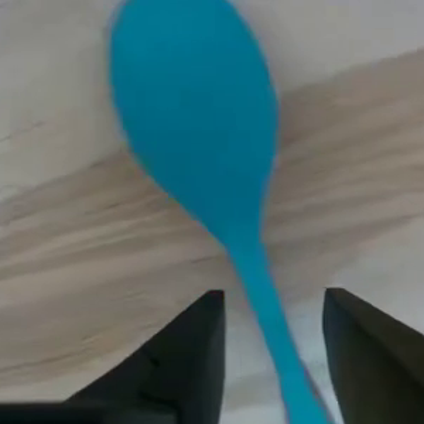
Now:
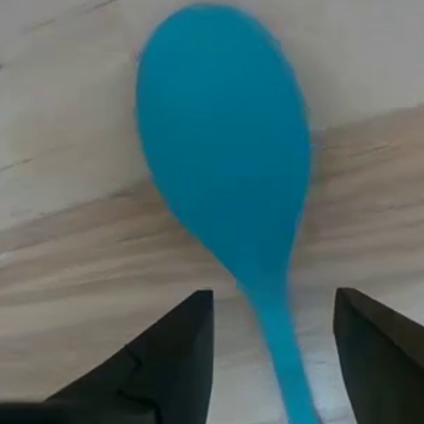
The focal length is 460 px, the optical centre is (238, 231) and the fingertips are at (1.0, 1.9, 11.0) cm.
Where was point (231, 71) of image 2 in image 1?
[194, 38]
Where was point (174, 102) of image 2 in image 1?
[145, 72]
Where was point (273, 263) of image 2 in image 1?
[249, 223]
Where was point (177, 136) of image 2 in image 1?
[150, 103]
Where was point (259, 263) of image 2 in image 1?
[236, 224]
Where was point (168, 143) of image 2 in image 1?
[143, 111]
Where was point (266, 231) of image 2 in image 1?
[240, 188]
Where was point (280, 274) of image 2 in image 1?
[256, 230]
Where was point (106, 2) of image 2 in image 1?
out of view
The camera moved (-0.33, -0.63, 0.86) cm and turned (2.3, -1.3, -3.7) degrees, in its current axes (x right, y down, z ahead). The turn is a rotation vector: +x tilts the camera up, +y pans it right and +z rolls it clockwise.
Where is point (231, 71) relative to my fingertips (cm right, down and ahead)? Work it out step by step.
In image 1: (194, 38)
Lens distortion: small
Without the rotation = (194, 38) rotated by (-2.3, 1.3, 3.7) degrees = (217, 58)
Parallax in x = 217 − 231 = -14 px
Pixels from centre = 217 − 238 = -21 px
Depth = (focal length × move right − pixels from centre × move ahead) / parallax = (460 × (-0.33) − (-21) × 0.86) / (-14) = (-151.8 − (-18.06)) / (-14) = -133.74 / (-14) = 9.6 cm
Right of the camera = (x − centre x) × depth / focal length = (231 − 238) × 9.6 / 460 = -0.1 cm
Down from the camera = (y − centre y) × depth / focal length = (71 − 231) × 9.6 / 460 = -3.3 cm
Offset = (right, down, depth) − fingertips = (-0.1, -3.3, 9.6) − (1.0, 1.9, 11.0) = (-1.1, -5.2, -1.4) cm
Between the fingers? no
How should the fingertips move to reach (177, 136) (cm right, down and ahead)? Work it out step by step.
In image 1: (150, 103)
Lens distortion: small, but the point shifts too little to triangulate reliably
Estimated depth ≈ 10.5 cm
Right of the camera = (x − centre x) × depth / focal length = (177 − 238) × 10.5 / 460 = -1.4 cm
Down from the camera = (y − centre y) × depth / focal length = (136 − 231) × 10.5 / 460 = -2.2 cm
Offset = (right, down, depth) − fingertips = (-1.4, -2.2, 10.5) − (1.0, 1.9, 11.0) = (-2.4, -4.1, -0.5) cm
Between the fingers? no
